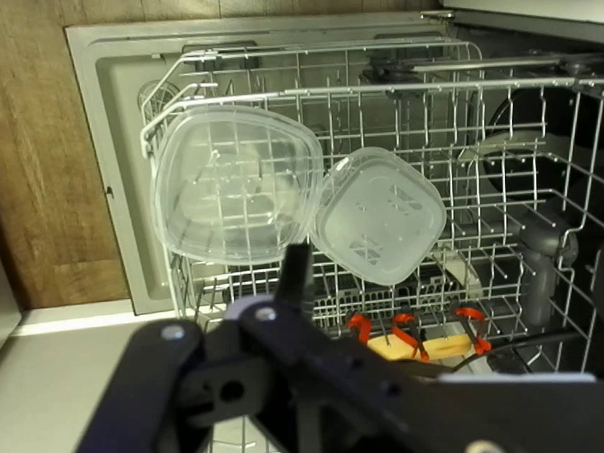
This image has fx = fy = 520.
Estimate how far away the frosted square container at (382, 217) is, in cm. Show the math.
Actual size ≈ 15.2 cm
Edges: (341, 265), (411, 165)
Size in the image = sqrt((411 - 341)^2 + (265 - 165)^2) = 122 px
Distance from the camera = focal length * actual size / size in the image = 520 * 15.2 / 122 = 64.8 cm
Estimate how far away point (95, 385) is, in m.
1.05
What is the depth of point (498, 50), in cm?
91.7
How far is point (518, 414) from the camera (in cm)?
8.8
